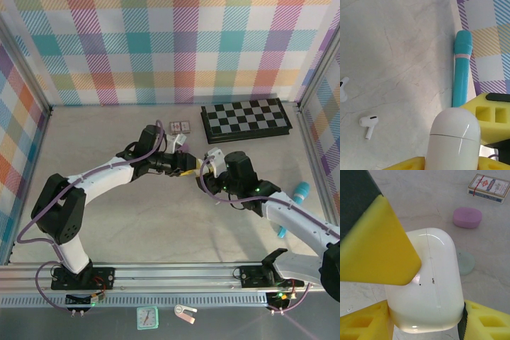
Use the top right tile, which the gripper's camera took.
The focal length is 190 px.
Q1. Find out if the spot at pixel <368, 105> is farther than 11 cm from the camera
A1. Yes

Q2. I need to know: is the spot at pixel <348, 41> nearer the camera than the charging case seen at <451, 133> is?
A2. No

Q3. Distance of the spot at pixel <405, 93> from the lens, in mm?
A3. 330 mm

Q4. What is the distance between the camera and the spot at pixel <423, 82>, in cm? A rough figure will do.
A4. 37 cm

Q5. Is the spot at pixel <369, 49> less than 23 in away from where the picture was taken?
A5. Yes

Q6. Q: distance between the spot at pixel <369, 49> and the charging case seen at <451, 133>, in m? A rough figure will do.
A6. 0.23 m

